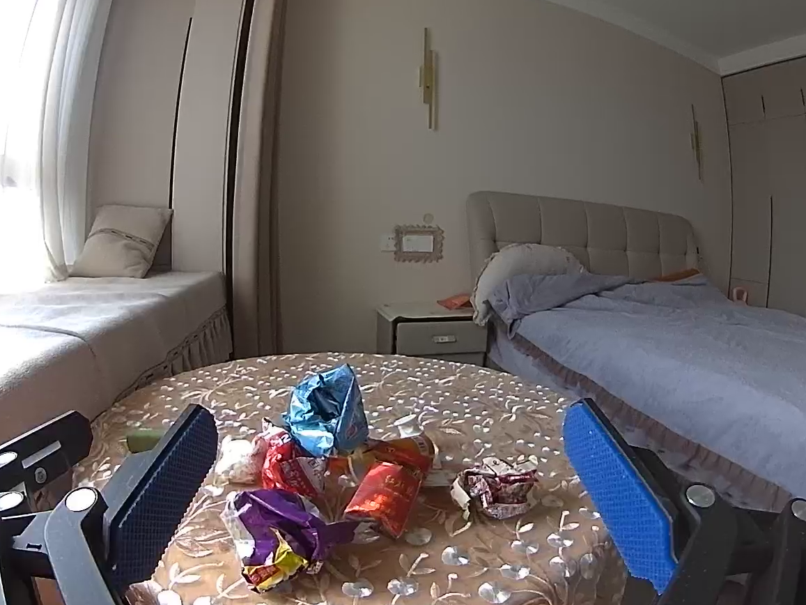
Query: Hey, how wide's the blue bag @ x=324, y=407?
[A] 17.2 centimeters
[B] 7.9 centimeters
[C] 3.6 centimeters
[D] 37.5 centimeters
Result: [B]
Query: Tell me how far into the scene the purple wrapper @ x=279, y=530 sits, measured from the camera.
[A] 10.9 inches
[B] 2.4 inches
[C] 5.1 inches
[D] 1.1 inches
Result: [A]
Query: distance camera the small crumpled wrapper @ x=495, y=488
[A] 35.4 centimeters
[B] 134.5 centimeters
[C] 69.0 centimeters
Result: [A]
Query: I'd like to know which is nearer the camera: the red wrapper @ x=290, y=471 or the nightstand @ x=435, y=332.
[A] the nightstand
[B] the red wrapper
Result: [B]
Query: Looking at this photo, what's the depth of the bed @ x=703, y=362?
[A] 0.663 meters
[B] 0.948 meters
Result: [B]
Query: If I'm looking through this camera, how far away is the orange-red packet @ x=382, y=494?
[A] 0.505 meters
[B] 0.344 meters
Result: [B]
